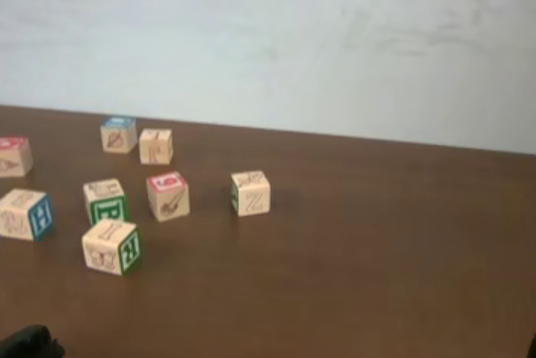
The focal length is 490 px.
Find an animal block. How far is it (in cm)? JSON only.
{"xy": [23, 210], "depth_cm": 39.1}
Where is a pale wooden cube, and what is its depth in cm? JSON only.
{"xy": [166, 188], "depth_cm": 43.3}
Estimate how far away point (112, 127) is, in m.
0.546
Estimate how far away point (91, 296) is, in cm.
35.3
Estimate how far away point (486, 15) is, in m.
0.544
